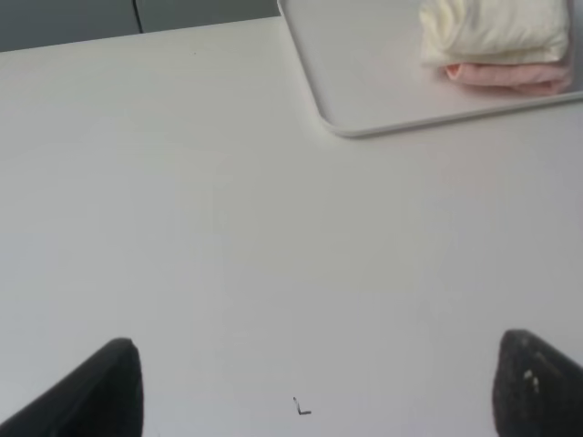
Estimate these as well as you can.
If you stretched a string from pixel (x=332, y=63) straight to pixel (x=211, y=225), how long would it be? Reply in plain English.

Straight line: 24.7 cm.

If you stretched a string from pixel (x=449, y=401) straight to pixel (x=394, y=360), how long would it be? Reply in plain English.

Straight line: 4.4 cm.

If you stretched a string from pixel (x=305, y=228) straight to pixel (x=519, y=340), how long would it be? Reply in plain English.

Straight line: 36.4 cm.

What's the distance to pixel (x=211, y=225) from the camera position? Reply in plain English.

Around 46.3 cm.

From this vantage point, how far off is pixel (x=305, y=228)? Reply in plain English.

Looks like 46.1 cm.

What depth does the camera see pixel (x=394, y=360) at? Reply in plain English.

That's 38.8 cm.

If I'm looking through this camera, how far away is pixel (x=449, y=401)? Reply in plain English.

Looks like 37.1 cm.

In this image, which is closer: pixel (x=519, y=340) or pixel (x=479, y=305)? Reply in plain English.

Pixel (x=519, y=340) is closest.

